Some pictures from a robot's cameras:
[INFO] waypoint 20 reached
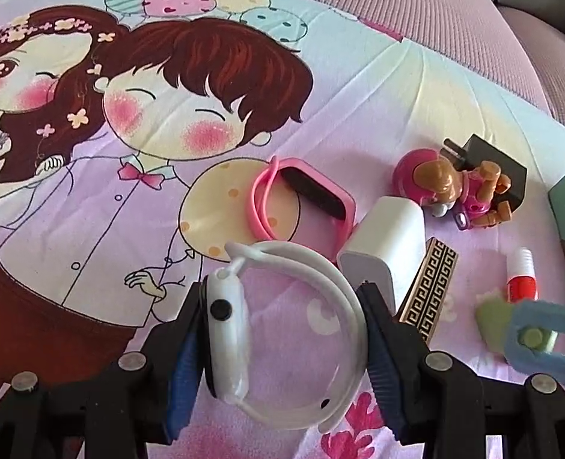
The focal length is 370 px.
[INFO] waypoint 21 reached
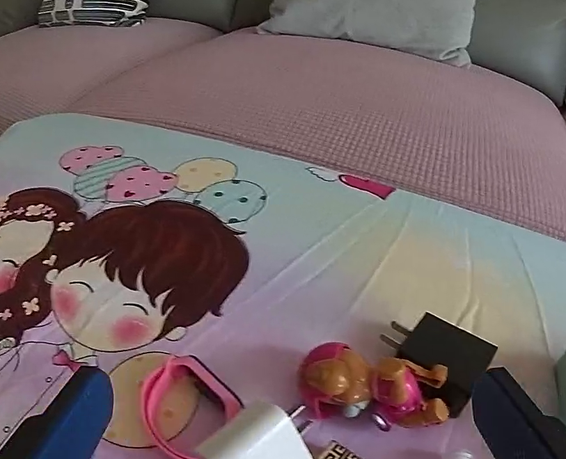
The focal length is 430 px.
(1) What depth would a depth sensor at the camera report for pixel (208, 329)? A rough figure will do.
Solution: About 254 millimeters.
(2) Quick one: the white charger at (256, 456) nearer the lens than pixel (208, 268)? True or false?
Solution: True.
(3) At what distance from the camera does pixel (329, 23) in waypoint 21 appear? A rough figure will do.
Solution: About 721 millimeters.
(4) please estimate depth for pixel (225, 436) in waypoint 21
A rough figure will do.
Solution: About 173 millimeters.
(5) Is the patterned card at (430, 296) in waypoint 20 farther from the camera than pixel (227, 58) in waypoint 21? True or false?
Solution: False.
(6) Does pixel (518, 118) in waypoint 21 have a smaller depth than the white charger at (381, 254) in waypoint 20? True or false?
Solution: False.
